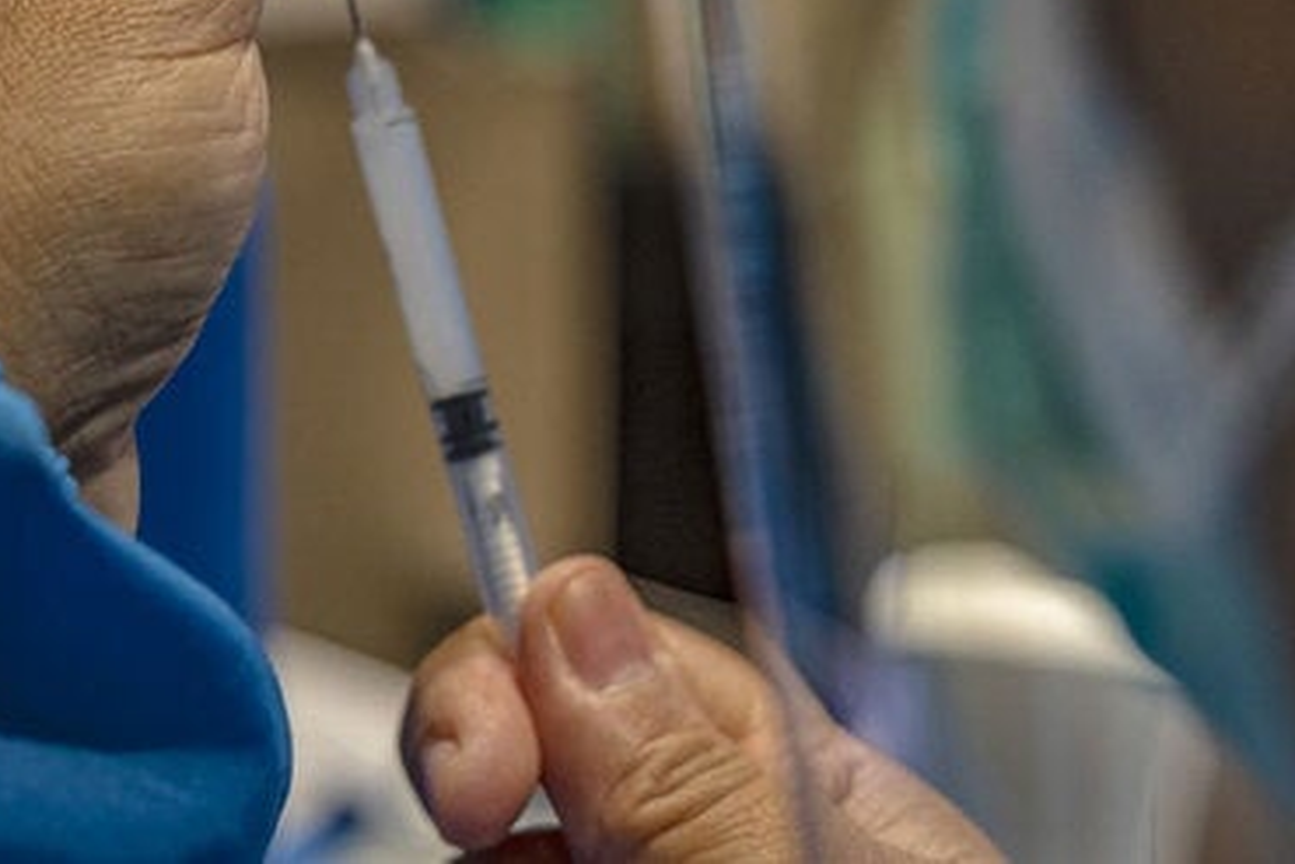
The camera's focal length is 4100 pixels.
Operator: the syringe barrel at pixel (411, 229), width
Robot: 0.8 cm
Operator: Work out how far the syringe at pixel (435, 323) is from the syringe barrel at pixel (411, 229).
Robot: 1.3 cm
